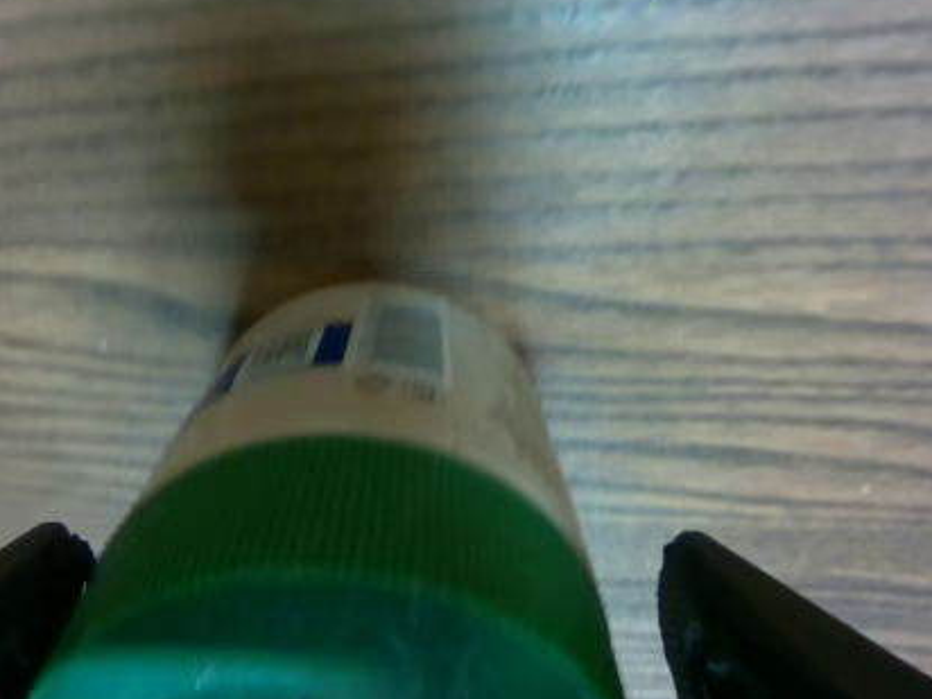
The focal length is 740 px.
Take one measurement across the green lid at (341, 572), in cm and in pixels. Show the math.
Real span ≈ 5.3 cm
Edge pixels: (96, 572), (589, 572)
Span in the image = 589 − 96 = 493 px
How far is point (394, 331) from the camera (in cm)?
11.5
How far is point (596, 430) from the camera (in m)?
0.152
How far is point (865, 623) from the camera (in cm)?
16.5
